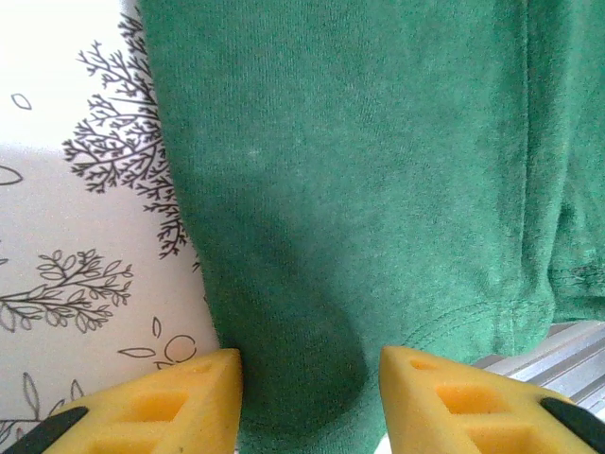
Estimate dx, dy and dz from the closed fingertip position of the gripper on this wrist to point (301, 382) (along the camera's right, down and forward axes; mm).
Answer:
(-3, 6, 3)

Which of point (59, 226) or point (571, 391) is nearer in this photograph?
point (59, 226)

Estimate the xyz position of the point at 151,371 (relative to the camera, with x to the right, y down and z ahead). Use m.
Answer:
(-0.036, 0.033, 0.084)

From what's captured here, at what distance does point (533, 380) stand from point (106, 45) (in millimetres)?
227

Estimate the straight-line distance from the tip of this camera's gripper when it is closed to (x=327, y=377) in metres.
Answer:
0.01

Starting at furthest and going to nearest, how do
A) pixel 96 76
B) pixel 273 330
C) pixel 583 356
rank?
pixel 583 356
pixel 273 330
pixel 96 76

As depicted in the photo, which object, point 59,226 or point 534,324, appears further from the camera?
point 534,324

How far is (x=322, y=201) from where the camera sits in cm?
9.1

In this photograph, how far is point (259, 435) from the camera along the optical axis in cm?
9.8

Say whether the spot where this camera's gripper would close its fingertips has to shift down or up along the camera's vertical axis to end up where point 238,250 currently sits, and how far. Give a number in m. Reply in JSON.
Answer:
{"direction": "up", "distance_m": 0.029}

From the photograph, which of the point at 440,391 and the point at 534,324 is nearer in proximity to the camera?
the point at 440,391

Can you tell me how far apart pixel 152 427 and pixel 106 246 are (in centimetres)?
3.6

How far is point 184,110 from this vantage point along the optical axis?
0.07 metres

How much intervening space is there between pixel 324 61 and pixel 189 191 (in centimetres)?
4.3

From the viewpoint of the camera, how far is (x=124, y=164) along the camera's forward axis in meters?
0.07

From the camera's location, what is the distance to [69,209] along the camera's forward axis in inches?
2.77

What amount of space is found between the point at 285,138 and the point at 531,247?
10.2 centimetres

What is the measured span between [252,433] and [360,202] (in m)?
0.07

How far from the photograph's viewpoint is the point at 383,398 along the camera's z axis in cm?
9.1

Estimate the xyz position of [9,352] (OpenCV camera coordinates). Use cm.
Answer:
(-5.6, 2.4, 6.9)

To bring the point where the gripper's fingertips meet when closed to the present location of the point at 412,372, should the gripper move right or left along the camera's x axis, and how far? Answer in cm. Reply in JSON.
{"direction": "right", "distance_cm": 2.0}

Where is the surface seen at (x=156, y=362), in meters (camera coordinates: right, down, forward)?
(-0.035, 0.031, 0.085)

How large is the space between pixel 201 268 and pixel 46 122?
0.135 feet

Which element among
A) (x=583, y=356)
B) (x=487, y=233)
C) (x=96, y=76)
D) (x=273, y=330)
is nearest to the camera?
(x=96, y=76)

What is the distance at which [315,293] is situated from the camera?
9.5cm

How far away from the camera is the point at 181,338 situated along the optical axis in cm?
8.7

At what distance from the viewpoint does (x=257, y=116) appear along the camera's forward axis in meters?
0.08
